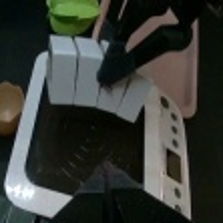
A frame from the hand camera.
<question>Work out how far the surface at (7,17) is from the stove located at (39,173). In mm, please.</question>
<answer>212 mm</answer>
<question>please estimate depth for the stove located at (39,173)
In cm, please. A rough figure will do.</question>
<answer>29 cm</answer>
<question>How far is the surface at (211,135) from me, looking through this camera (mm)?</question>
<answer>430 mm</answer>
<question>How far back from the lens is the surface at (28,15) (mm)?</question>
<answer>443 mm</answer>
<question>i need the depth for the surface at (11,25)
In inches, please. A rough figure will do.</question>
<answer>17 in</answer>
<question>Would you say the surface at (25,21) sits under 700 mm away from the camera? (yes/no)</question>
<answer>yes</answer>
